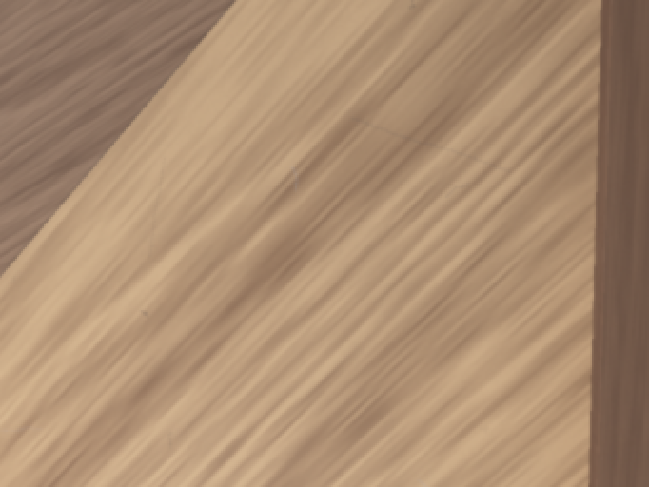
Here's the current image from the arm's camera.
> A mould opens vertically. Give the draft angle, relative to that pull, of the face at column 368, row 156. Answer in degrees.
90 deg
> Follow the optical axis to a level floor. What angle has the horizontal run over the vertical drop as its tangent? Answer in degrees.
19 deg
